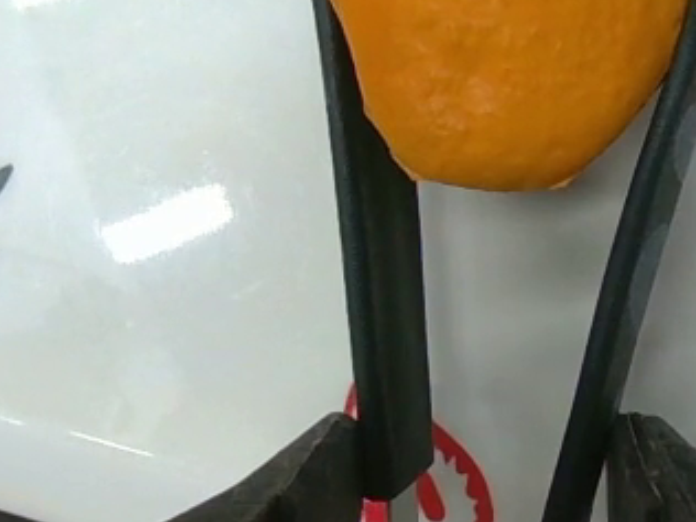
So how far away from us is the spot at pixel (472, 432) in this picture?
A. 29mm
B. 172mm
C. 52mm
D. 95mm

B.

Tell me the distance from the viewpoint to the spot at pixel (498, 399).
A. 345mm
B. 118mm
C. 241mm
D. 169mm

D.

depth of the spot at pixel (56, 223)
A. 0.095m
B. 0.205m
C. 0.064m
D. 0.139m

B.

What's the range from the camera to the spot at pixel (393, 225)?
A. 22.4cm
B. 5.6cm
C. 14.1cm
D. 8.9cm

C.

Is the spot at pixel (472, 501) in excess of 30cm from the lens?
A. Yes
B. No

B.

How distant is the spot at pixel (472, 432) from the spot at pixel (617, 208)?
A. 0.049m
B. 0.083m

A.

